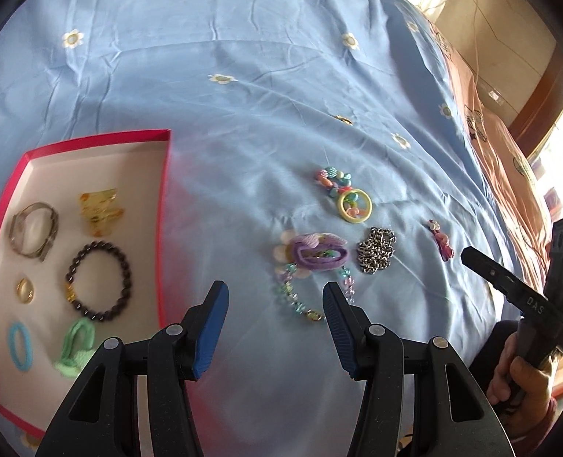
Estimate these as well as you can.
Relative to the camera, the yellow clip at column 101, row 210 sits at a depth of 0.140m.
Relative to the camera, the blue sheet at column 249, row 98 sits at a depth of 0.283m.
Checking the point at column 374, row 166 against the red box at column 145, row 233, the farther from the camera turns out to be the point at column 374, row 166.
Looking through the camera, the point at column 137, row 238 is about 0.157m away.
The point at column 106, row 122 is at a depth of 0.208m.
The distance between the lens and the point at column 347, row 281 is 0.185m.
